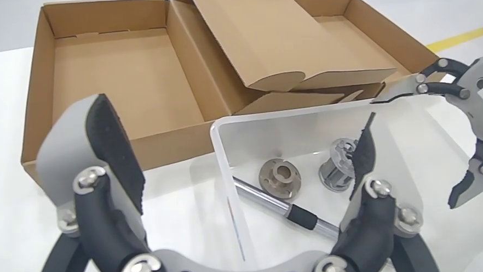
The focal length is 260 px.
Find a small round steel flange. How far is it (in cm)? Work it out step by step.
Location: (278, 176)
Edge pixels: (261, 169), (299, 188)
Size in pixels = sqrt((299 - 261)^2 + (188 - 169)^2) = 42 px
True size ≈ 5.6 cm
Distance = focal length * true size / size in pixels = 260 * 5.6 / 42 = 34.7 cm
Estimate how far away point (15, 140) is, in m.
0.35
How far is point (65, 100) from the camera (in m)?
0.40
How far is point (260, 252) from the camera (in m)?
0.29
